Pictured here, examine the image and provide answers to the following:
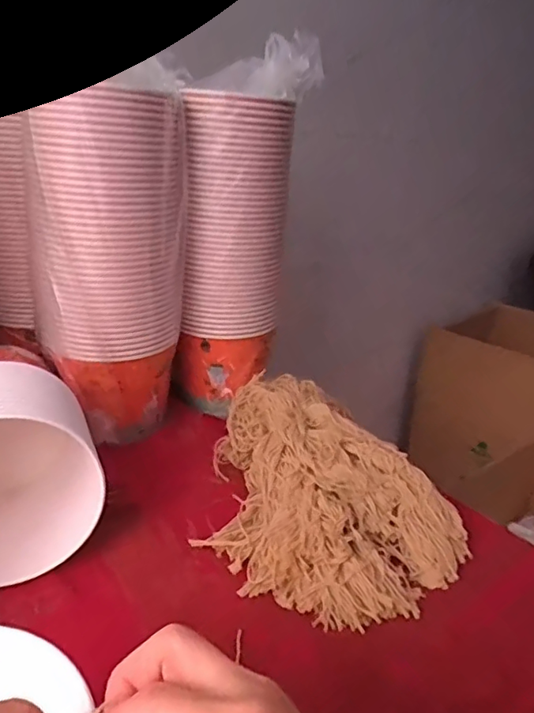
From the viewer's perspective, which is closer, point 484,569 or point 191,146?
point 484,569

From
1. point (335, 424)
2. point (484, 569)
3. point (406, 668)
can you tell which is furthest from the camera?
point (335, 424)

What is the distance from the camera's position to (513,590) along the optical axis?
20.19 inches

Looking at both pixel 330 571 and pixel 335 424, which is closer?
pixel 330 571

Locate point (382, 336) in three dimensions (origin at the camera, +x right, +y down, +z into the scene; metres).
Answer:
(0.404, -0.070, 1.811)

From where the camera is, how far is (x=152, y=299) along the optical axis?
24.54 inches

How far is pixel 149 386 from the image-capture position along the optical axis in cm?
67.0

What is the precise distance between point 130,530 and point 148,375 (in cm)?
19.5

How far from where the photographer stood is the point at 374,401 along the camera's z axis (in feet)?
6.39

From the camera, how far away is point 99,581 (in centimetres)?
48.7

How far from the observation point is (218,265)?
67.7 centimetres

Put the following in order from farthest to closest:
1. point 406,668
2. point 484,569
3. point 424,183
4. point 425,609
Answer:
point 424,183, point 484,569, point 425,609, point 406,668

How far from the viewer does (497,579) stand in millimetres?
520

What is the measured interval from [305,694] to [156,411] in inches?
15.74

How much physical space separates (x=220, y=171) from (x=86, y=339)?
26.0 centimetres

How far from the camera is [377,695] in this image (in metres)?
0.40

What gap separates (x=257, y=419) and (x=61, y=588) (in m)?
0.28

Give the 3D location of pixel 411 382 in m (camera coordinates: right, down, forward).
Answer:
(0.487, 0.087, 1.752)

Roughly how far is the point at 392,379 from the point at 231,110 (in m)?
1.37

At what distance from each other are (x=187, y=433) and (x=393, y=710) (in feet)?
1.44

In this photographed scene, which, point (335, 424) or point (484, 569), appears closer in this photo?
point (484, 569)

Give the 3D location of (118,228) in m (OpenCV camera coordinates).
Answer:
(-0.164, -0.142, 0.573)

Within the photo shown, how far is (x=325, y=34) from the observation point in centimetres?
140.3
